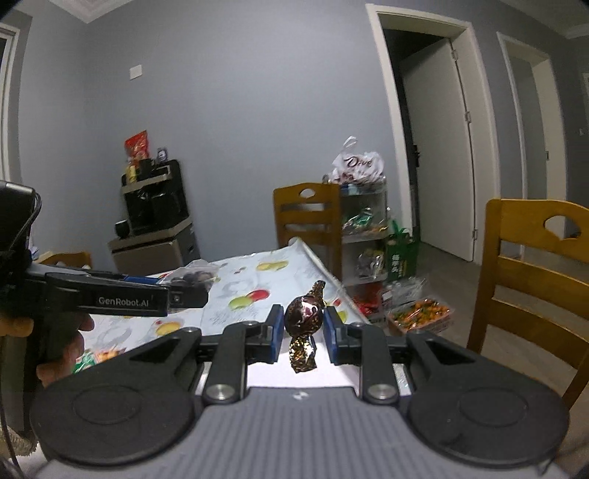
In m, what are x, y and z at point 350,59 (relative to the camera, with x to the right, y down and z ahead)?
(0.318, -1.164, 1.409)

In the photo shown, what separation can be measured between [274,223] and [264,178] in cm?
27.6

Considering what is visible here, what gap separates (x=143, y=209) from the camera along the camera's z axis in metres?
1.413

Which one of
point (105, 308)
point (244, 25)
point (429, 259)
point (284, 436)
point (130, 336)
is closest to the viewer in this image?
point (284, 436)

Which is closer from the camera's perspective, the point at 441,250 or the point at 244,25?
the point at 244,25

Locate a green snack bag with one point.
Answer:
[87,363]

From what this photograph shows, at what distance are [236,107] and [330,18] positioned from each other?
0.881 m

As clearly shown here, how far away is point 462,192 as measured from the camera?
213.9cm

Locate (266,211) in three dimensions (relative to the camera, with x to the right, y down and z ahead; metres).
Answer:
(-0.198, -0.201, 1.612)

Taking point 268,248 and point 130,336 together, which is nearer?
point 130,336

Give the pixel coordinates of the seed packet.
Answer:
(195, 275)

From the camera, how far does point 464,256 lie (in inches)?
90.32

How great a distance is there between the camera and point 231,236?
1.627m

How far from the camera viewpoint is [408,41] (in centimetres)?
197.0

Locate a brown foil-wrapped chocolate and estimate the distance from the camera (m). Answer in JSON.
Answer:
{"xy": [304, 321], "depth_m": 0.136}

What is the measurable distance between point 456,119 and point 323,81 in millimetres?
1342

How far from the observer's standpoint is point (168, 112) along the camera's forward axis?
4.551 feet

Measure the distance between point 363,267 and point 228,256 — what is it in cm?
82.4

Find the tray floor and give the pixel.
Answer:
(306,376)

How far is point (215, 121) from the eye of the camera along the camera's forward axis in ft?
4.709

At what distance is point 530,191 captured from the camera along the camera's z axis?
1.855 metres
